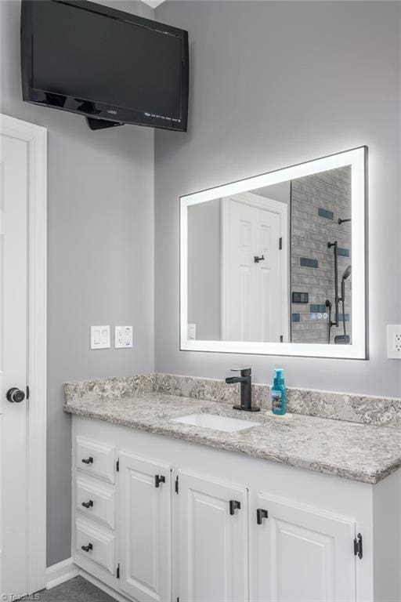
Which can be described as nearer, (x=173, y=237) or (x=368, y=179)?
(x=368, y=179)

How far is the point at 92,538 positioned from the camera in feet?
6.82

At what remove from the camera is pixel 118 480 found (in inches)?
76.4

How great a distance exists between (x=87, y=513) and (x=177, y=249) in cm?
141

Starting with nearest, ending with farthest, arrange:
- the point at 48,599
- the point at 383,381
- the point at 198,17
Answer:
1. the point at 383,381
2. the point at 48,599
3. the point at 198,17

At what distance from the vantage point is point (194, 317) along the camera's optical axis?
7.98 ft

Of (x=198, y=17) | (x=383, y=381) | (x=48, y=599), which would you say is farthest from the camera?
(x=198, y=17)

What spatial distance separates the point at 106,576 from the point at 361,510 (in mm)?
1344

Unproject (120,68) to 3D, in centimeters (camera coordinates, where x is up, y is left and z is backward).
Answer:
(111, 38, -214)

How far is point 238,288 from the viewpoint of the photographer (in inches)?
88.2

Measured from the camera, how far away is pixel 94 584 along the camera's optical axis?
2.12 m

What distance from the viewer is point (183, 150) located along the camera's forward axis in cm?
250

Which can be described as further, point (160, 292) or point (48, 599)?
point (160, 292)

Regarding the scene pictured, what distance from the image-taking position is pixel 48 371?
2154 mm

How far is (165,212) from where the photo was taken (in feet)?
8.53

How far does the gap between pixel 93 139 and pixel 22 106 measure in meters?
0.40

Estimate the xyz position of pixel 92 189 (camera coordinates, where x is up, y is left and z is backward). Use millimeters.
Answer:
(587, 571, -2363)

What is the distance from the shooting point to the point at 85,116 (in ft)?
7.02

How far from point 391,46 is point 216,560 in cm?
198

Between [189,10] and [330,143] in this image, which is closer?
[330,143]

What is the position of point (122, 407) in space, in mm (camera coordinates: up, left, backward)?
(-506, 369, -2125)

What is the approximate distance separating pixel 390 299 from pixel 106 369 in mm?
1459

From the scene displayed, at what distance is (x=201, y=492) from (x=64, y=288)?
1184 mm
